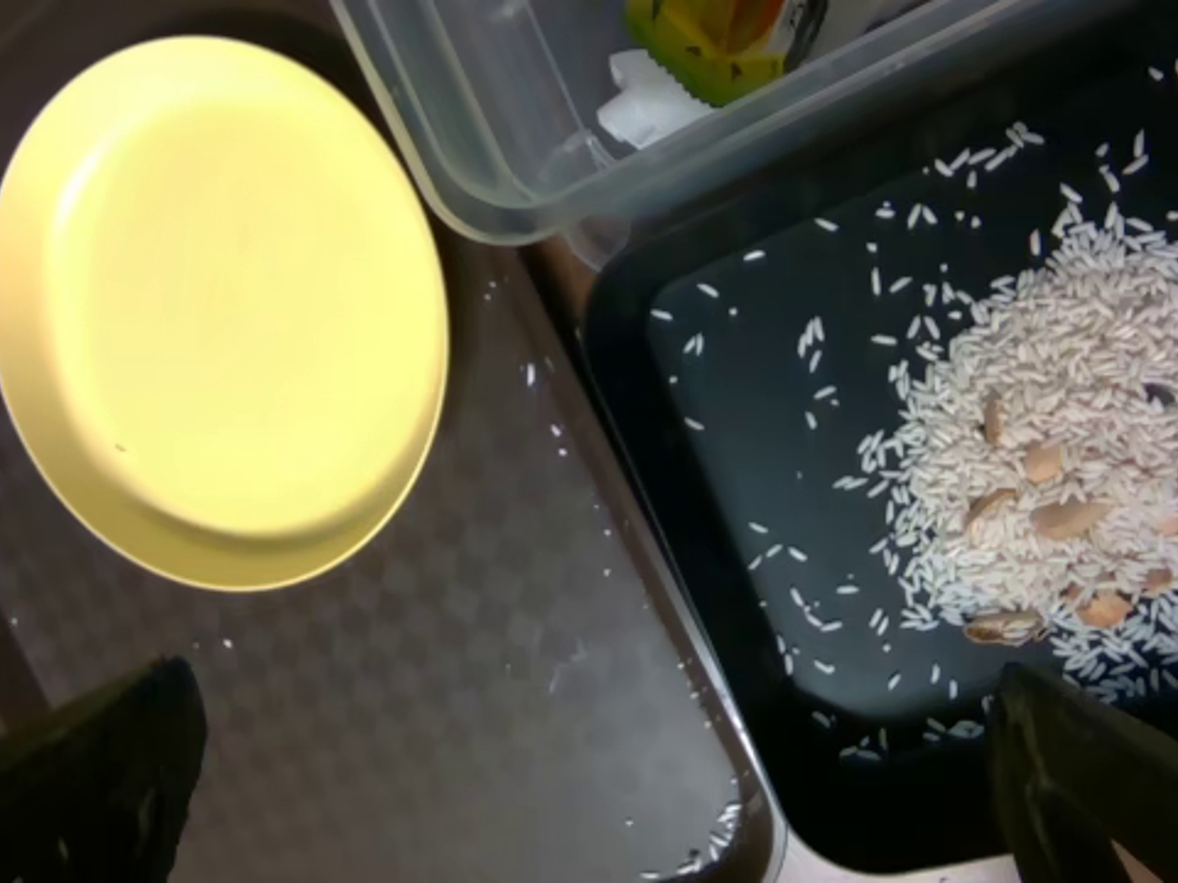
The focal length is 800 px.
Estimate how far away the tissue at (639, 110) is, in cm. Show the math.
Actual span ≈ 2.0 cm
Edge pixels: (617, 138), (670, 73)
Apparent span = √((670 − 617)² + (138 − 73)²) = 84 px
Depth = focal length × actual span / apparent span = 800 × 2.0 / 84 = 19.0 cm
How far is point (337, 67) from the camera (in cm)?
26.0
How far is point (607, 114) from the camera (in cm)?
20.3
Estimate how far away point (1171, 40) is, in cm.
20.0
